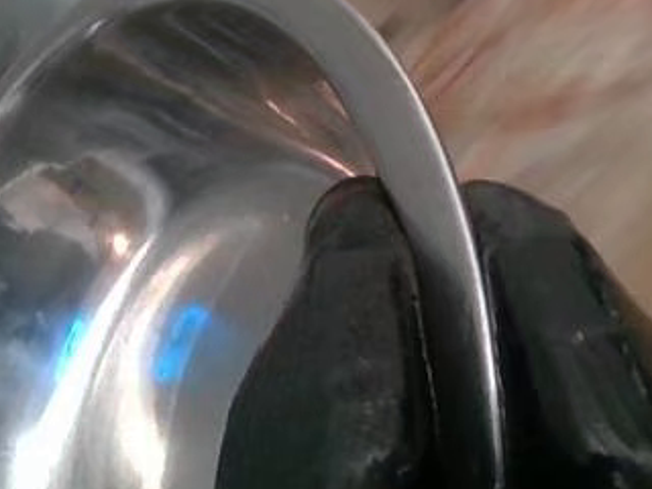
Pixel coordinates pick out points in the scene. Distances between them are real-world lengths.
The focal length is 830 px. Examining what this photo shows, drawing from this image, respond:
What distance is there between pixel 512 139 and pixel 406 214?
1.627ft

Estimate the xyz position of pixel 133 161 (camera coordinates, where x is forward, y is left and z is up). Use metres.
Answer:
(0.168, 0.039, 0.017)

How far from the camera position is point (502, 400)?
69 millimetres

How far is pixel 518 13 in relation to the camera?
731 millimetres

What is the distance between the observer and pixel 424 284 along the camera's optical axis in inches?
3.05

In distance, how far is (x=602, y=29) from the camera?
575 mm

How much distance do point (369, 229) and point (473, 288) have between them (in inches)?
0.45

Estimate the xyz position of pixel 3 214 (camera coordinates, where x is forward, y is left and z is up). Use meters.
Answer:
(0.178, 0.069, 0.007)

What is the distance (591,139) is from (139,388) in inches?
14.60

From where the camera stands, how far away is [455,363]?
73mm

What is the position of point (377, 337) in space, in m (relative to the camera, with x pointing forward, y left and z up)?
(0.064, -0.004, -0.007)

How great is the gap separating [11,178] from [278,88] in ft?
0.245

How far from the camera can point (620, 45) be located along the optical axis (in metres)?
0.535

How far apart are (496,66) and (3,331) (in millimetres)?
565

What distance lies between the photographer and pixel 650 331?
0.219 feet

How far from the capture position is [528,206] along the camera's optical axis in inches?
3.20

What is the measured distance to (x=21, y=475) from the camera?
0.597 feet

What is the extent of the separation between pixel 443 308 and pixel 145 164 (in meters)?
0.105
